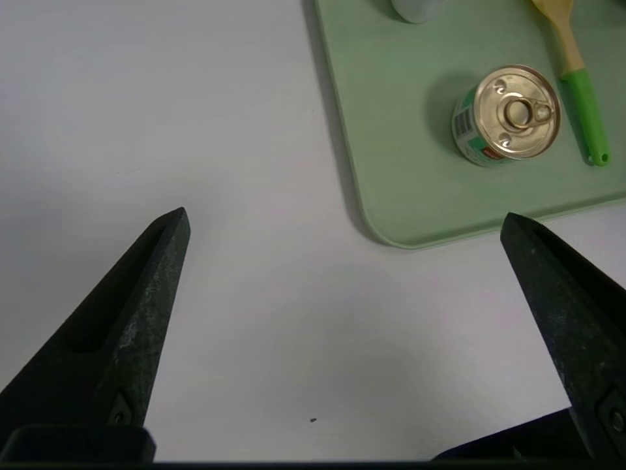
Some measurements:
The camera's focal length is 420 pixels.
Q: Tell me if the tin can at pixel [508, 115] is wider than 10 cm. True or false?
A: False
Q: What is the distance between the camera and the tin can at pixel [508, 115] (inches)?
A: That's 11.1 in.
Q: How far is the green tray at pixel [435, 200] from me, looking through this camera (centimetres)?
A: The green tray at pixel [435, 200] sits about 30.4 cm away.
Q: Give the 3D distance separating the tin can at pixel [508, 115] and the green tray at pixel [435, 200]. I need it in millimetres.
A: About 73 mm, straight-line.
